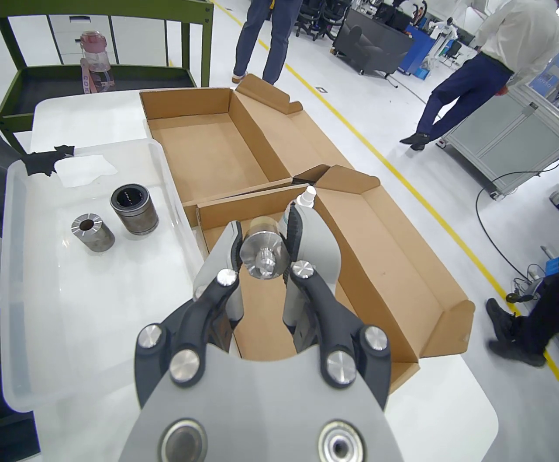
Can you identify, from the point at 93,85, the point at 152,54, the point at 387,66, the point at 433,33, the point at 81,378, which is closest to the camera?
the point at 81,378

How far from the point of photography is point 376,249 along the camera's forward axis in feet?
1.267

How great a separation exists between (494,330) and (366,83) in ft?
9.758

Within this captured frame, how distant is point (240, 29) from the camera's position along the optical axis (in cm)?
280.5

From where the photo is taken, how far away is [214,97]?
1.686ft

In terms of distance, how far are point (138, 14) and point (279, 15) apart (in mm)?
1396

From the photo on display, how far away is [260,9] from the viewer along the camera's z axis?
149.3 cm

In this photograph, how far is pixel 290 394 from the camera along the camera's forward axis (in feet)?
0.170

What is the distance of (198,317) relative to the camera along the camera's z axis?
7.2 centimetres

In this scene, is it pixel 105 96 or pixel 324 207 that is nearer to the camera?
pixel 324 207

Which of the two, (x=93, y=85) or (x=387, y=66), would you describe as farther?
(x=387, y=66)

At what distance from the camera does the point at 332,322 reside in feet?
0.226

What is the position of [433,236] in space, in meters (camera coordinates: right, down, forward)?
(1.099, 0.103, 1.379)

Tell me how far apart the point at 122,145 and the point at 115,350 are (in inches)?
11.28

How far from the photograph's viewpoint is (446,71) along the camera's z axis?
4.337m

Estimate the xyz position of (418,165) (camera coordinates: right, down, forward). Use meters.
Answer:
(1.331, -0.508, 1.842)

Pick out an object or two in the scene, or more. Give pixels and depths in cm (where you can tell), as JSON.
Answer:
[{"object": "silver metal cylinder", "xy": [263, 254]}, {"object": "smaller grey slotted collet", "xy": [92, 232], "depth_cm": 27.9}, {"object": "pink bottle", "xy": [94, 61], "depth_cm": 66.2}, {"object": "clear plastic tray", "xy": [26, 280]}, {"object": "green cart", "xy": [44, 82]}, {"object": "small white bottle", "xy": [305, 197]}]

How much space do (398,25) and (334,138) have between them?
2175 millimetres
